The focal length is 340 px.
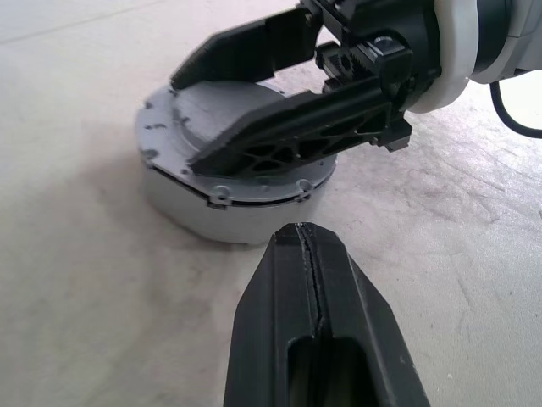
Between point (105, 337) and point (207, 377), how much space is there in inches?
1.38

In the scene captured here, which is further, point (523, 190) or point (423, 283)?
point (523, 190)

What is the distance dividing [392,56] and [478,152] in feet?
0.50

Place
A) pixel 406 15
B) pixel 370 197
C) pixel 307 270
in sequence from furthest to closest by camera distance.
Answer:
pixel 370 197
pixel 406 15
pixel 307 270

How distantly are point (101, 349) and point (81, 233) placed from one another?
4.9 centimetres

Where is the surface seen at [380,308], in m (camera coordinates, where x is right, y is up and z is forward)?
(0.021, -0.020, 0.064)

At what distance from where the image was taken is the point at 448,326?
0.13 meters

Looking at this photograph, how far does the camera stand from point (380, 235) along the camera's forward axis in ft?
0.51

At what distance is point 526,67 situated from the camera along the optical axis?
4.86 inches

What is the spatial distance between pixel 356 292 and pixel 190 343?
0.07 metres

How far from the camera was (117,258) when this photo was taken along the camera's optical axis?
12.6 cm

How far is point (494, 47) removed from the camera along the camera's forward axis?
0.12m

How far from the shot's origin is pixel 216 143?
11.3cm

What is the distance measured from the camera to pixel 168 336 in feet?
0.36

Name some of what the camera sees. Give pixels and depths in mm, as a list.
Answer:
- pale grey puck-shaped motor housing (198, 198): 113 mm

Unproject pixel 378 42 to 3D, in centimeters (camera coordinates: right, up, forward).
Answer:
(3.6, 5.4, 10.9)

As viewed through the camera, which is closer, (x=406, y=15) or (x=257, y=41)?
(x=406, y=15)

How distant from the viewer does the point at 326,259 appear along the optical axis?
7.2 centimetres
